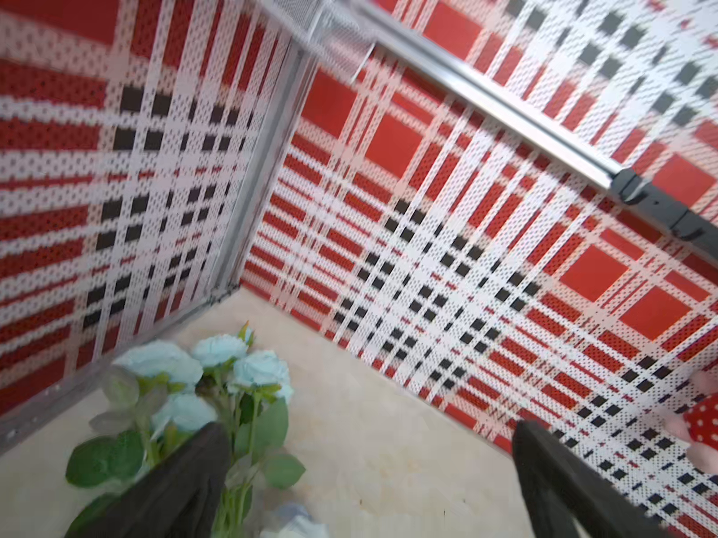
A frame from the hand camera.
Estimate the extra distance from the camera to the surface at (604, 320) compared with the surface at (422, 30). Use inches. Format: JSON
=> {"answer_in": 3.2}
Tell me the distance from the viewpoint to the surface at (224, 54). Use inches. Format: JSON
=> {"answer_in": 12.8}
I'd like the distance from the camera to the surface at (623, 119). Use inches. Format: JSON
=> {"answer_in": 15.0}
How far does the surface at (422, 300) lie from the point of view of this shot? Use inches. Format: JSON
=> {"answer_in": 21.4}
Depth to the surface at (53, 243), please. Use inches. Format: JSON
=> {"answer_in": 10.5}
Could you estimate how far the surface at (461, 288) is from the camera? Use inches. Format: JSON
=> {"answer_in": 20.4}
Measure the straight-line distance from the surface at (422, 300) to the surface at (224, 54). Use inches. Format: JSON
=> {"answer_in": 17.0}
